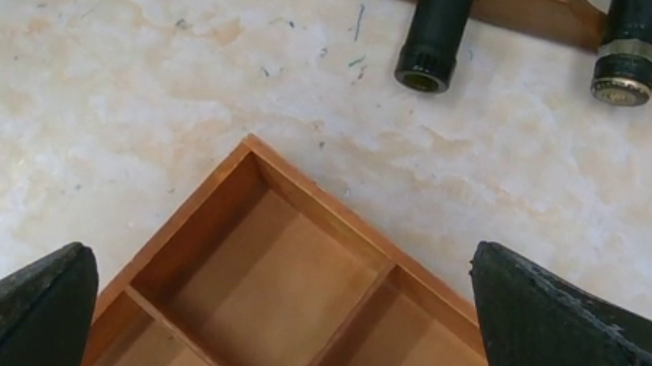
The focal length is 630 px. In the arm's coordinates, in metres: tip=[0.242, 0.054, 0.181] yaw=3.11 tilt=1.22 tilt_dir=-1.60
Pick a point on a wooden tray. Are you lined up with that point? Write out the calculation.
Wooden tray: at (273, 324)
Where the gripper would land, going straight down: (291, 330)
Error right in the picture ≈ -0.009 m
Error up in the picture ≈ 0.003 m
Picture right, in the arm's axes = (cos(yaw), sin(yaw)) = (cos(3.11), sin(3.11)) = (-1.000, 0.032)
Picture up, in the arm's axes = (-sin(yaw), cos(yaw)) = (-0.032, -1.000)
Move = error right × picture right + error up × picture up = -0.009 × (-1.000, 0.032) + 0.003 × (-0.032, -1.000) = (0.009, -0.003) m
Goal = tip + move = (0.242, 0.054) + (0.009, -0.003) = (0.251, 0.051) m
Distance to move = √(0.009² + (-0.003)²) = 0.009 m
Lined up (within 0.02 m)? 0.009 < 0.02, so yes
